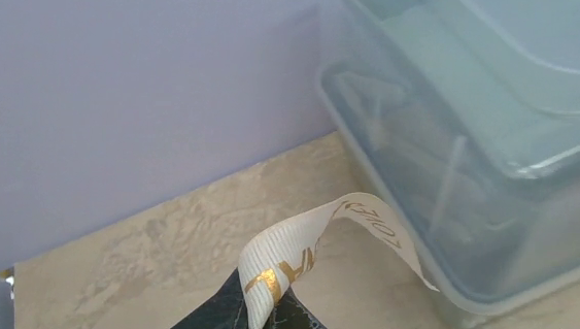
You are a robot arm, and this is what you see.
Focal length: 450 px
(1) Let me know how far beyond the spot at [347, 44] the spot at [22, 230] sits along the viewing direction. In cm, please. A rough figure will do.
Solution: 14 cm
(2) The spot at [335, 305] is how far from the camera? In cm, please. A rough figure will do.
Solution: 36 cm
(3) How far is the spot at [335, 305] to the spot at [330, 168]? In cm, please. A rough figure will do.
Solution: 13 cm
(4) what depth is the spot at [268, 162] at
In cm, please. A rough figure will do.
Solution: 45 cm
(5) Less than 18 cm from the camera: is that where the spot at [330, 168] is? Yes or no?
Solution: no
(6) Estimate the distance between the camera and the spot at [12, 76]. In cm, please. A rough figure will do.
Solution: 30 cm
(7) please estimate depth for the spot at [73, 272]
In cm, please. A rough figure will do.
Solution: 42 cm
